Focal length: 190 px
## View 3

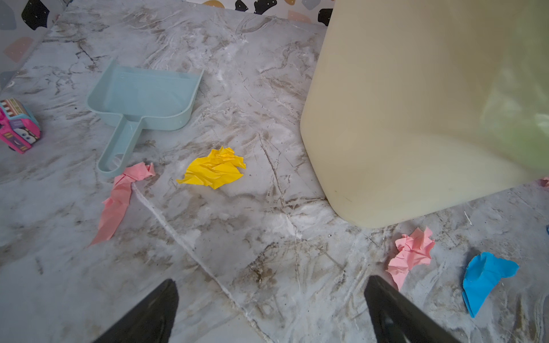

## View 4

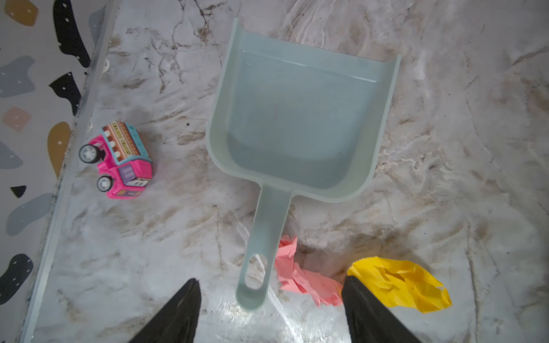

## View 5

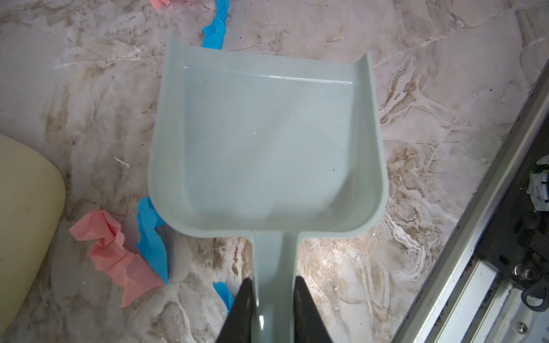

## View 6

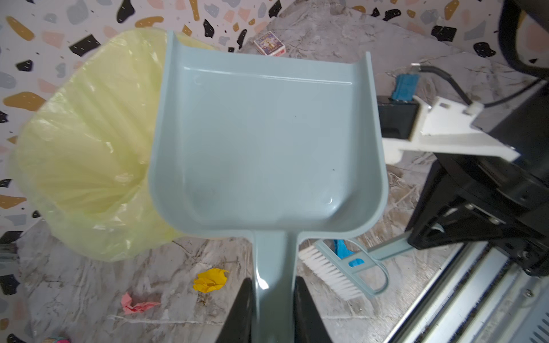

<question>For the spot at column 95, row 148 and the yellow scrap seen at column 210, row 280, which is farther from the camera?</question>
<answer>The yellow scrap seen at column 210, row 280</answer>
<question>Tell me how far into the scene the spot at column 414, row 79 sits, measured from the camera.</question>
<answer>Roughly 5.5 in</answer>
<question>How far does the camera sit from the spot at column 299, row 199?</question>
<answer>Roughly 4.8 in</answer>
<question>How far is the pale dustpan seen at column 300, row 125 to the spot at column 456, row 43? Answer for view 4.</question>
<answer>Roughly 5.3 in</answer>
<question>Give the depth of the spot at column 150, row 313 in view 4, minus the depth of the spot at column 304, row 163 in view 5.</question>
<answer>1.6 in</answer>
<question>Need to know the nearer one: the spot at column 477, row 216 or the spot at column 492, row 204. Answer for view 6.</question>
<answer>The spot at column 492, row 204</answer>
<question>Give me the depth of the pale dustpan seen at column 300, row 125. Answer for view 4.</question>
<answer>Roughly 6.2 in</answer>
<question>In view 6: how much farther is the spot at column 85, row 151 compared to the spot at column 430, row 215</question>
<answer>Roughly 3.3 in</answer>
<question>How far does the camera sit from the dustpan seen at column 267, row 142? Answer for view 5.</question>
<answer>Roughly 4.9 in</answer>
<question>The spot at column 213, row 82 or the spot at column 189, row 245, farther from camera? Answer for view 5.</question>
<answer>The spot at column 189, row 245</answer>
